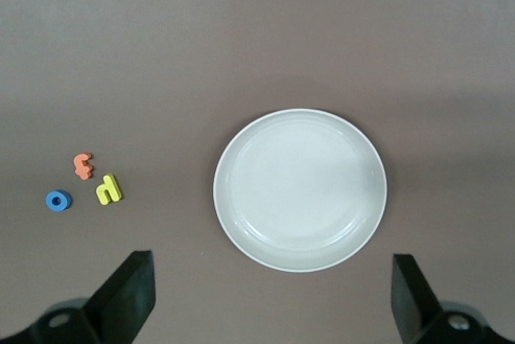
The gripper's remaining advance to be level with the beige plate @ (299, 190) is 12.3 inches.
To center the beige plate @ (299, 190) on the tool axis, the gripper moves 0.3 inches right and 2.6 inches down.
